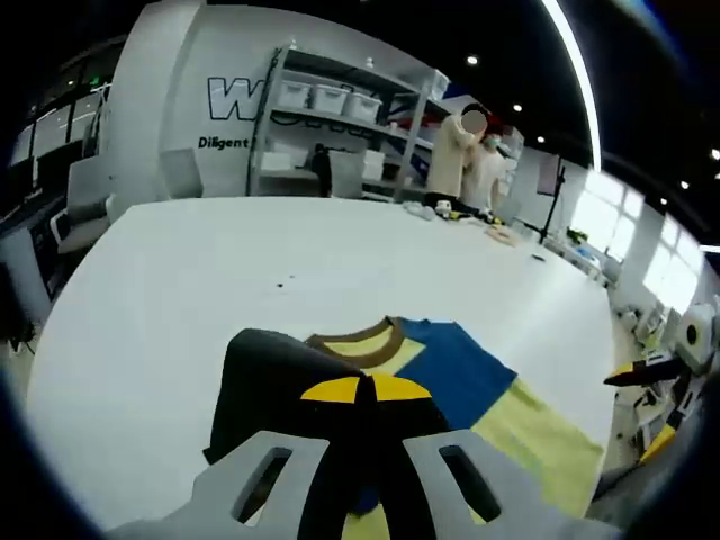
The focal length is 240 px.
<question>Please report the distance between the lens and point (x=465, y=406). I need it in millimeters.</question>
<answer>248mm, roughly.</answer>
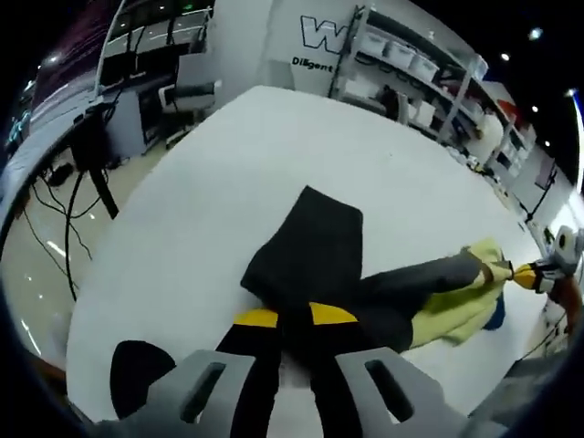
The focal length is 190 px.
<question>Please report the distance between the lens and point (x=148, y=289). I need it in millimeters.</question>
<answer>130mm, roughly.</answer>
